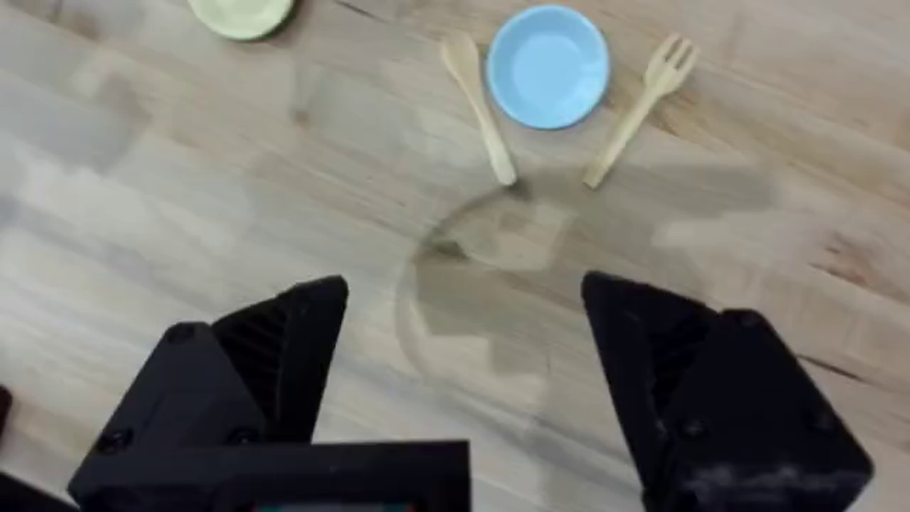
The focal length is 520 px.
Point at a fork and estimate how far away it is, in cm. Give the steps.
Pixel: (661, 77)
Opposite edges: (583, 181), (688, 40)
Size in pixels = sqrt((688 - 583)**2 + (181 - 40)**2) = 176 px
True size ~ 11.3 cm
Distance = focal length * true size / size in pixels = 520 * 11.3 / 176 = 33.4 cm
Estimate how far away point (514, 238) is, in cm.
36.6
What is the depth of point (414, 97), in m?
0.36
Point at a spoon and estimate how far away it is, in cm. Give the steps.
Pixel: (478, 105)
Opposite edges: (452, 35), (514, 180)
Size in pixels = sqrt((514 - 452)**2 + (180 - 35)**2) = 158 px
True size ~ 10.8 cm
Distance = focal length * true size / size in pixels = 520 * 10.8 / 158 = 35.5 cm
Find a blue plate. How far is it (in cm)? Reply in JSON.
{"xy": [548, 64], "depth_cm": 34.7}
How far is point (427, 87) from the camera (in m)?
0.36
